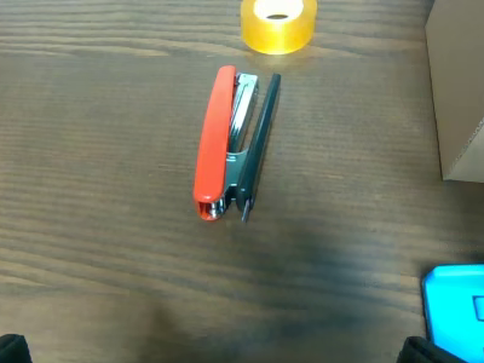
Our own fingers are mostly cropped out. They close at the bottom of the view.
What forward distance along the approach axis separates the fingertips from the yellow tape roll in millimetres?
Answer:
217 mm
Does the extended centerline of the gripper come within 51 mm of the yellow tape roll?
Answer:
nope
